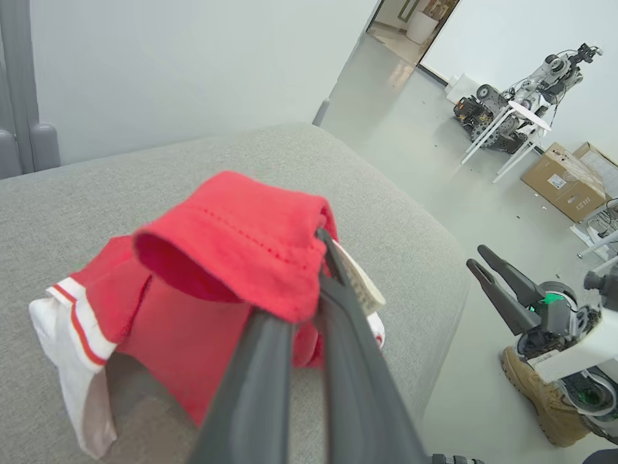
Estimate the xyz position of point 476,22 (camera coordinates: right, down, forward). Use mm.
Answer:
(1757, -2189, 3210)

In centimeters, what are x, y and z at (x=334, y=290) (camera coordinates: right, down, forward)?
(0.6, 1.5, 8.0)

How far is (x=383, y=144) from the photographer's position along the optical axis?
200.5cm

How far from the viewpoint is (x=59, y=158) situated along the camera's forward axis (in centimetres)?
62.1

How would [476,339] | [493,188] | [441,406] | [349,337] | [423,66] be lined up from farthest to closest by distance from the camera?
[423,66], [493,188], [476,339], [441,406], [349,337]

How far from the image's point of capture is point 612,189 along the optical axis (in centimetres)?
282.4

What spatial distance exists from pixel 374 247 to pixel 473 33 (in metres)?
3.857

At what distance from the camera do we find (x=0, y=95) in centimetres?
46.1

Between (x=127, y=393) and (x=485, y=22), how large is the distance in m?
4.201

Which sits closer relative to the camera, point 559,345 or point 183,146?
point 559,345

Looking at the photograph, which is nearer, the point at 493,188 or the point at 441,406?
the point at 441,406

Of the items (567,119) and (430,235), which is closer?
(430,235)

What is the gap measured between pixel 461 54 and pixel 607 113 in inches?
59.18

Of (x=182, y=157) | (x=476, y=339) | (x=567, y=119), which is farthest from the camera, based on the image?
(x=567, y=119)

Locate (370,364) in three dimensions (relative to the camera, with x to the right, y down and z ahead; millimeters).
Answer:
(12, 26, 64)

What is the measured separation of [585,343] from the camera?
273mm

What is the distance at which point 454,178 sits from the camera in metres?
2.070

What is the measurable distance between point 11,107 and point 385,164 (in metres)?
1.645

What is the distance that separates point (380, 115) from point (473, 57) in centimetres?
191.7

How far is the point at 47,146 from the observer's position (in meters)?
0.577

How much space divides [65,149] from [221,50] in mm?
410

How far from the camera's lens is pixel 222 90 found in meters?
0.814

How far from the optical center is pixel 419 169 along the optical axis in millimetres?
1948
